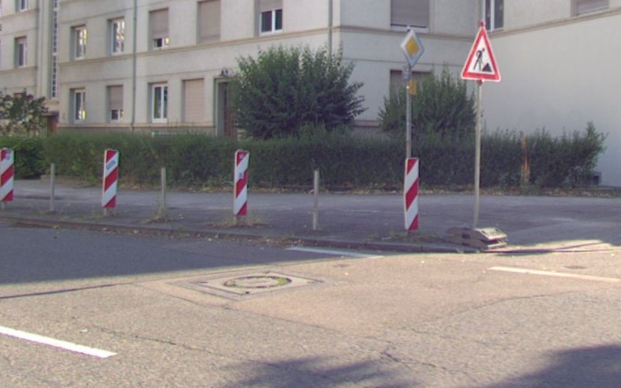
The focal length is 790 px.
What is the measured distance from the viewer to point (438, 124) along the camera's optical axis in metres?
19.8

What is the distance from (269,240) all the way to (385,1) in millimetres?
16150

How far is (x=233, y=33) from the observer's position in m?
29.6

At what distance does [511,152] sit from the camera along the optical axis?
1836 centimetres

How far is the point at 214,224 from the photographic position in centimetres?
1369

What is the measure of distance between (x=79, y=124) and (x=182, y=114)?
926 cm

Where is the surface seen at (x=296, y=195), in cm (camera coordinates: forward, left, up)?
(1920, 29, -2)

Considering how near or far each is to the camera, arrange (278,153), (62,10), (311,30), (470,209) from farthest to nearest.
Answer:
(62,10), (311,30), (278,153), (470,209)

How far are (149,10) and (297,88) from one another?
14.9 m

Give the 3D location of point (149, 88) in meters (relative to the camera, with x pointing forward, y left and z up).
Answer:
(34.41, 6.81, 4.45)

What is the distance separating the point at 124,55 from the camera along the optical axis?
35685mm

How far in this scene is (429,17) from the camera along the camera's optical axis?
26.6m

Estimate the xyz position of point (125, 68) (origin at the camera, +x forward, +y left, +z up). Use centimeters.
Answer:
(3566, 816, 547)

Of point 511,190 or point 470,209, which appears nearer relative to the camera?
point 470,209

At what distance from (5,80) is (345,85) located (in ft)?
99.0

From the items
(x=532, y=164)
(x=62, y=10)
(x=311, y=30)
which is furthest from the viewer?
(x=62, y=10)

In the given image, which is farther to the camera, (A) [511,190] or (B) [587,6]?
(B) [587,6]

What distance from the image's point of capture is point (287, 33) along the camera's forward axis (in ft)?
89.1

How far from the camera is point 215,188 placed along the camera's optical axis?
20363mm

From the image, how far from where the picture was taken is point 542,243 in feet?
36.0

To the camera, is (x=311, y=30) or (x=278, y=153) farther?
(x=311, y=30)

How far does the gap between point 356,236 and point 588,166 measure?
30.0 feet

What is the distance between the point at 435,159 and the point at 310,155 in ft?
9.97
